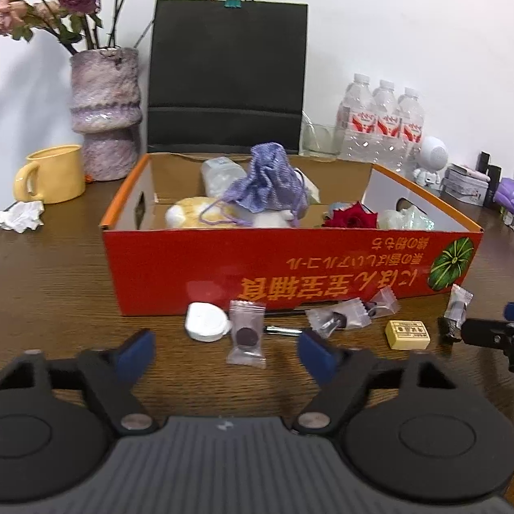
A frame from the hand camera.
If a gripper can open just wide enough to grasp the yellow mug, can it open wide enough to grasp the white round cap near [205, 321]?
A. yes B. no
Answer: A
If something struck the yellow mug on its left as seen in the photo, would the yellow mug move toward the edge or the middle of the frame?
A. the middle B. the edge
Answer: A
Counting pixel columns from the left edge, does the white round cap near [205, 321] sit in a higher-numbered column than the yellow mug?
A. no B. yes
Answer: B
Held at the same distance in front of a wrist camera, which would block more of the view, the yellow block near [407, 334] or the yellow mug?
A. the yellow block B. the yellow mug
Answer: B
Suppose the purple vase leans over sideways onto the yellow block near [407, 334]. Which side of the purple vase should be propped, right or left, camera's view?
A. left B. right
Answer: B
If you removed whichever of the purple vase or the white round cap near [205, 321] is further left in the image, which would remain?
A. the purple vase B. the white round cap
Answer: B
